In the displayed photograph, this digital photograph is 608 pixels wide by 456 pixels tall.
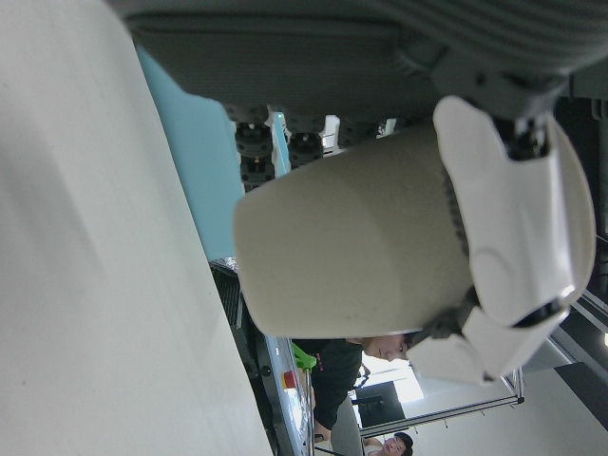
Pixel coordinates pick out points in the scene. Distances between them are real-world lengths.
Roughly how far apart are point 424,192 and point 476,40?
53mm

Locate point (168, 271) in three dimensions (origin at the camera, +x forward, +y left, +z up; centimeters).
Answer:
(40.3, 12.6, -4.1)

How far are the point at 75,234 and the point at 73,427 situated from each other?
4.37 inches

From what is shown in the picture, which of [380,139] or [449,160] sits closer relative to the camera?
[449,160]

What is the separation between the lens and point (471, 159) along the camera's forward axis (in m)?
0.08

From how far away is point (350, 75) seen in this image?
0.08 meters

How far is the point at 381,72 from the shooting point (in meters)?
0.08

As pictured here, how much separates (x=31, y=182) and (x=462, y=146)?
0.24 m

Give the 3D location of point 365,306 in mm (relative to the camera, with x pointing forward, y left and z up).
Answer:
(114, -15, -21)

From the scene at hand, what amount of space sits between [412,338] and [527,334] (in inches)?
1.41

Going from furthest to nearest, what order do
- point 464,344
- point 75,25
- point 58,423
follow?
point 75,25 > point 58,423 > point 464,344

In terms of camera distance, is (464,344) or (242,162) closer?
(464,344)

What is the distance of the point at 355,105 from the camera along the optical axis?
3.69 inches

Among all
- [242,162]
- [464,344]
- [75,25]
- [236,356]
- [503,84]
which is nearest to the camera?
[503,84]

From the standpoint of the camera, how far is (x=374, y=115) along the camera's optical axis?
0.325ft

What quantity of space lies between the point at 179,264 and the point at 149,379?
0.14m

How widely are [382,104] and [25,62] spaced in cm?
25.8

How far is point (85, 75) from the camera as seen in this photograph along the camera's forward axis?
0.33 meters

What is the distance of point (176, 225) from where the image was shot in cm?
45.1

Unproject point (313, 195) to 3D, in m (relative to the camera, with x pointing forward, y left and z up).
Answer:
(0.119, -0.002, 0.008)

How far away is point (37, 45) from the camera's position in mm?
277

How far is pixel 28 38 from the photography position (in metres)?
0.27

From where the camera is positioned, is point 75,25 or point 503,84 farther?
point 75,25
